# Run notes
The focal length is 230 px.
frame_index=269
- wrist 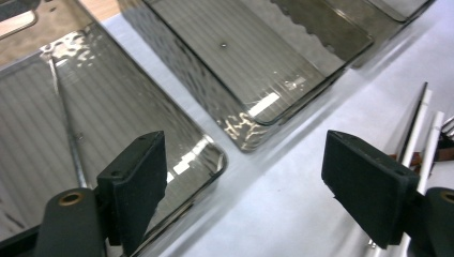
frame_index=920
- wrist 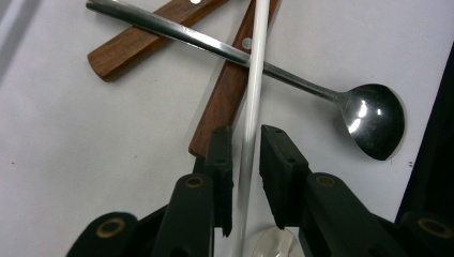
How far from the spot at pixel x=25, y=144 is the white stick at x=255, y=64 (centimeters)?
12.2 centimeters
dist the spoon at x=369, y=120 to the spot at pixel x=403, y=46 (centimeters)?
5.4 centimeters
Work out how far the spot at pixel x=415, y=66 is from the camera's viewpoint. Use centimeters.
13.3 centimeters
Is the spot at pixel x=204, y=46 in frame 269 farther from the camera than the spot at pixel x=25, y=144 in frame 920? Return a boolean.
true
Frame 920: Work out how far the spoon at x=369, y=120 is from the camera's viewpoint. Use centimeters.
11.9 centimeters
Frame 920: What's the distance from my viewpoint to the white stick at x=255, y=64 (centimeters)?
10.0 centimeters
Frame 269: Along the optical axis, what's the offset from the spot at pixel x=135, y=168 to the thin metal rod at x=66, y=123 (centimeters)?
16.8 centimeters
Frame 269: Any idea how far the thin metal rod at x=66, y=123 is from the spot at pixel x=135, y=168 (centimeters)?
21.8 centimeters
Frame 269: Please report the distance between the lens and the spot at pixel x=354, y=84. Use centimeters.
29.4 centimeters
